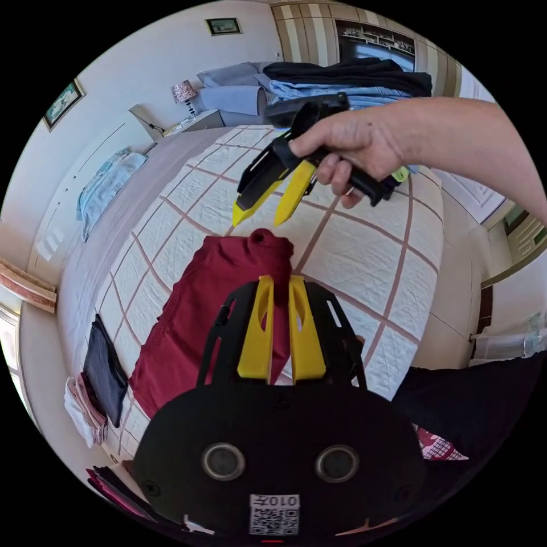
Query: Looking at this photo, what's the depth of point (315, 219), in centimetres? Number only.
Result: 37.5
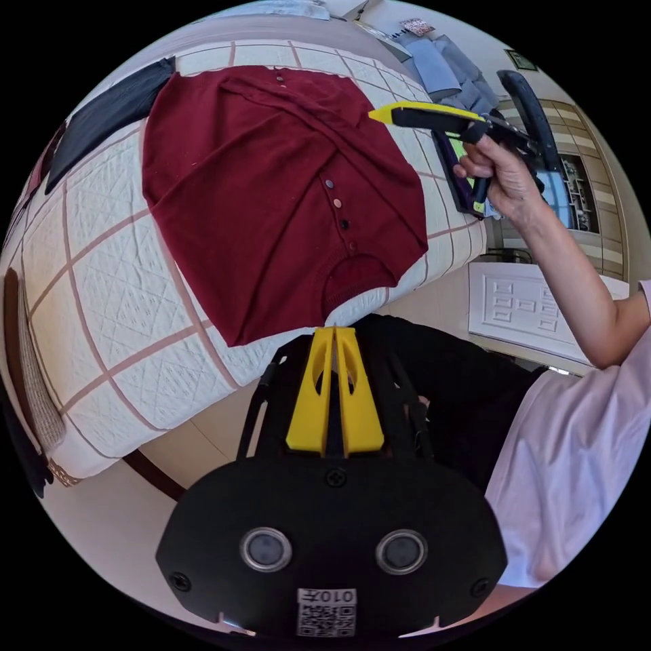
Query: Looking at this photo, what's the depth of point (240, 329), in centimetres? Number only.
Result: 32.2
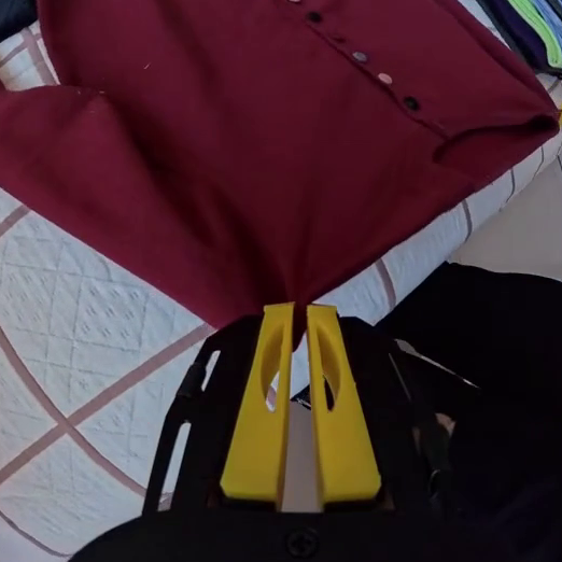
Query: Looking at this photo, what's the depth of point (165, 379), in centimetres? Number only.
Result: 33.1
